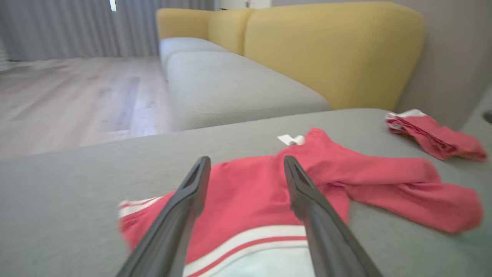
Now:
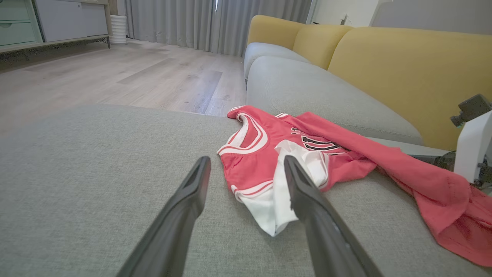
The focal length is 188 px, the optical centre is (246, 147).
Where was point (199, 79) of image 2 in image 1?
[114, 90]
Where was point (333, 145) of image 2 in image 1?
moved
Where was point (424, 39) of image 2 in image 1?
[312, 14]
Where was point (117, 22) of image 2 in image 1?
out of view
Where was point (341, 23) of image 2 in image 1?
[246, 5]
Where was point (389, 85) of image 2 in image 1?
[295, 60]
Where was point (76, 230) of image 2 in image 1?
out of view
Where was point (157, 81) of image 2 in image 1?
[63, 106]
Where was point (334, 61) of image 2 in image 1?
[247, 45]
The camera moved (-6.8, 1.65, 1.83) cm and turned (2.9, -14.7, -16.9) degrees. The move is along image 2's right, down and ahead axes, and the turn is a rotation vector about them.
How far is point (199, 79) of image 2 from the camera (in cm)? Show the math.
Same point in image 1: (114, 90)
Lens distortion: small
Without the rotation = (114, 90) rotated by (-2.9, 14.7, 16.9) degrees = (194, 82)
Shift in x = 194 - 199 = -5 px, too small to triangulate
Estimated depth ≈ 182.4 cm
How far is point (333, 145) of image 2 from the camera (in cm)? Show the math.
Same point in image 1: it moved, so can't triangulate
Estimated depth ≈ 30.0 cm
